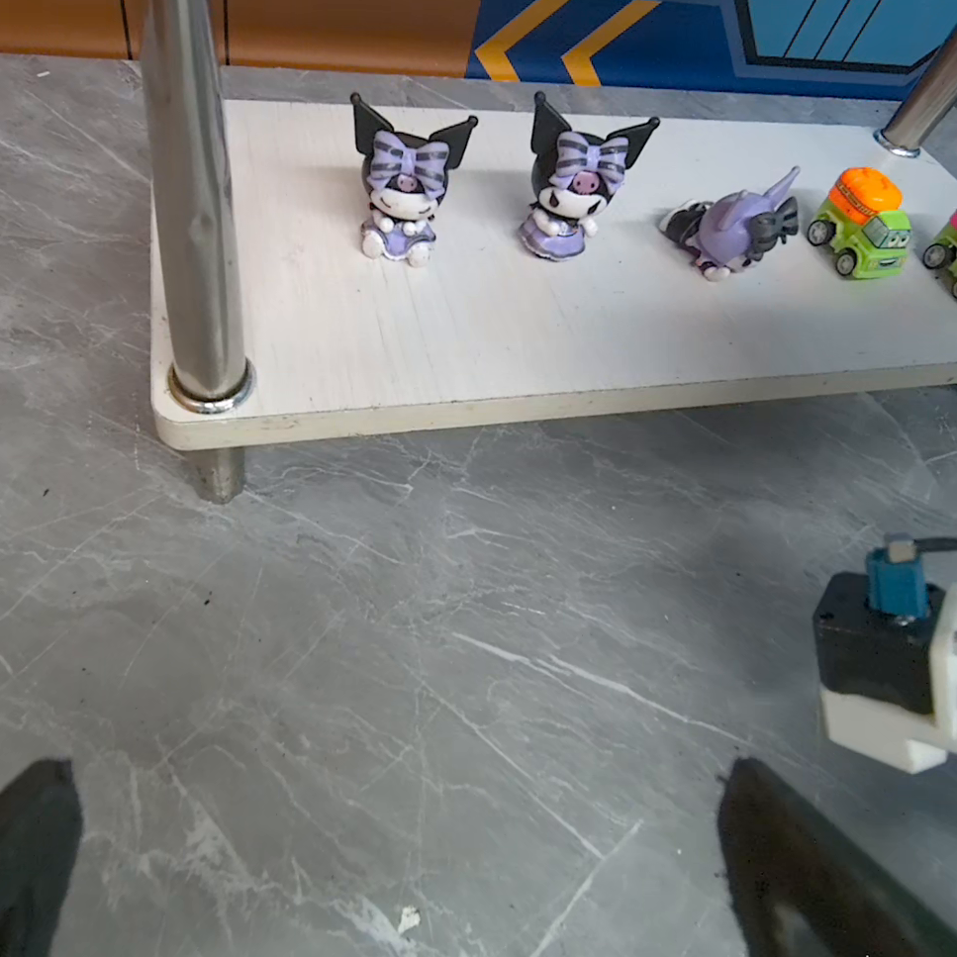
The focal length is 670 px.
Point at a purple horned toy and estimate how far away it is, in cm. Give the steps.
Location: (735, 228)
Edges: (728, 195), (752, 263)
Span in pixels = √((752 - 728)² + (263 - 195)²) = 72 px
Actual span ≈ 3.2 cm
Distance = focal length · actual span / span in pixels = 670 · 3.2 / 72 = 29.8 cm
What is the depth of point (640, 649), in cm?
28.2
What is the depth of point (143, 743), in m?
0.23
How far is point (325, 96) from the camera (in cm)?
49.6
